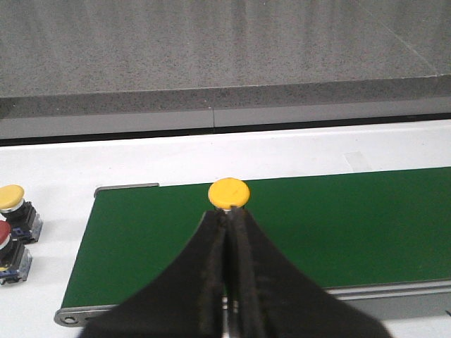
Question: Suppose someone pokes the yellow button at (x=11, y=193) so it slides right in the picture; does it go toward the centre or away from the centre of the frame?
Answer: toward the centre

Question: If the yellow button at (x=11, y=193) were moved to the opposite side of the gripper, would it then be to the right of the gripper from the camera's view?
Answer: yes

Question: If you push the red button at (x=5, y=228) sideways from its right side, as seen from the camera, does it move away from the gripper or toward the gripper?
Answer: away from the gripper

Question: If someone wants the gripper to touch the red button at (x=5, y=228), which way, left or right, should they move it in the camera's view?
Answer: left

